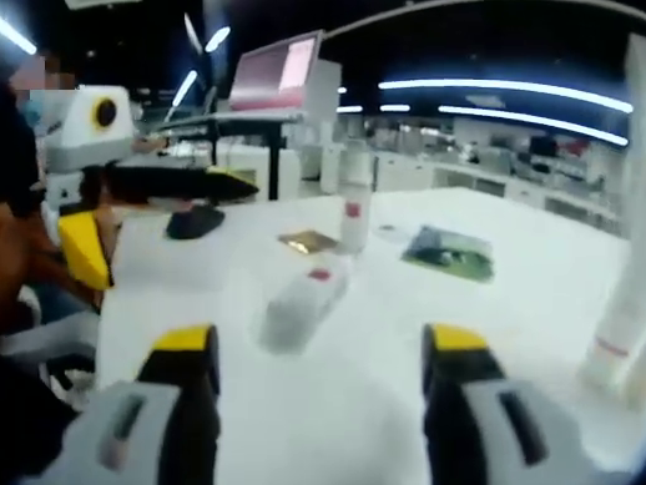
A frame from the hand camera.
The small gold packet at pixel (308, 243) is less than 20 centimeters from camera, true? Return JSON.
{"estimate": false}
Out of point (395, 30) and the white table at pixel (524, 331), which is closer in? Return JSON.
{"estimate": "white table at pixel (524, 331)"}
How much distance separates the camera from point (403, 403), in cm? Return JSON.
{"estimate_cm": 12.3}
